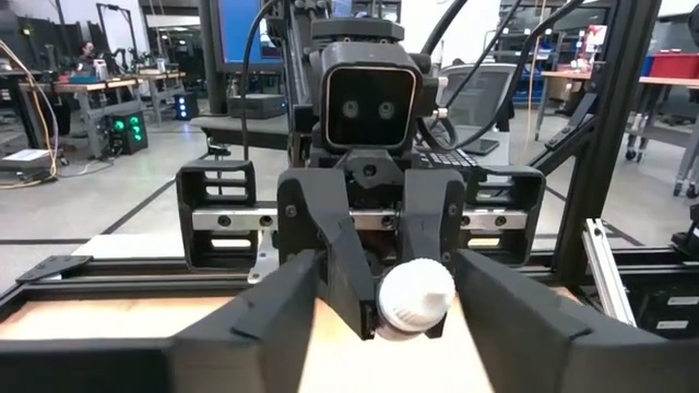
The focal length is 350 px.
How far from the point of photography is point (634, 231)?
239.3 cm

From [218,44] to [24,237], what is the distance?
2520mm

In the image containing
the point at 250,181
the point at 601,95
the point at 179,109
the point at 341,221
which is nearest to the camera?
the point at 341,221

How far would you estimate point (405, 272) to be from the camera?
0.093 metres

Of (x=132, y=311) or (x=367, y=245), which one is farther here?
(x=132, y=311)

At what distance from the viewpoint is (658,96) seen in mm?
3623

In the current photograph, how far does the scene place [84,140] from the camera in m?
4.107

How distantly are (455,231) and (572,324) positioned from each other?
109mm

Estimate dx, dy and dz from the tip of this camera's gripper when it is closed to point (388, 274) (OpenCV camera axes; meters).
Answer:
(0.000, 0.001, -0.012)

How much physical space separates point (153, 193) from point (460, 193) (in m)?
3.423

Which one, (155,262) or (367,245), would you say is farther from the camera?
(155,262)

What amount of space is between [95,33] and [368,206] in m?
5.765

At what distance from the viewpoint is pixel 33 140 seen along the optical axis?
3571 mm

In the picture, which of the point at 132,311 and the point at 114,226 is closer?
the point at 132,311

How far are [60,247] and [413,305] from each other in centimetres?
285.1

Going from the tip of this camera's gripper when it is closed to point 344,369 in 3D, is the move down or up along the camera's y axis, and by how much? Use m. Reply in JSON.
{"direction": "down", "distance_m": 0.153}

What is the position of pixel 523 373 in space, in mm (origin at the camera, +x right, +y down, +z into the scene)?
(35, 35, 71)

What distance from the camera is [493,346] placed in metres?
0.084

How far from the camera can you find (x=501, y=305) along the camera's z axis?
0.259ft

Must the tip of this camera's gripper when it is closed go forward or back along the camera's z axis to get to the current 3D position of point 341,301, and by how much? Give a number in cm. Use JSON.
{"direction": "forward", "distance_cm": 2.0}

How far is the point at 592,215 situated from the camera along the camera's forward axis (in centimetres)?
45.7

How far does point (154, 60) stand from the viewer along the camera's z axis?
16.634 ft

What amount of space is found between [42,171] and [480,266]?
4.433 metres

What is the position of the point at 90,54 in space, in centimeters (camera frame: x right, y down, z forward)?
(-311.5, -173.8, 415.5)

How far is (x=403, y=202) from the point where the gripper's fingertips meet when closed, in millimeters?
54

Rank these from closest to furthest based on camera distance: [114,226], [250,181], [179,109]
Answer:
1. [250,181]
2. [114,226]
3. [179,109]

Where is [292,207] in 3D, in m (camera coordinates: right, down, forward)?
(-0.027, 0.003, 0.158)
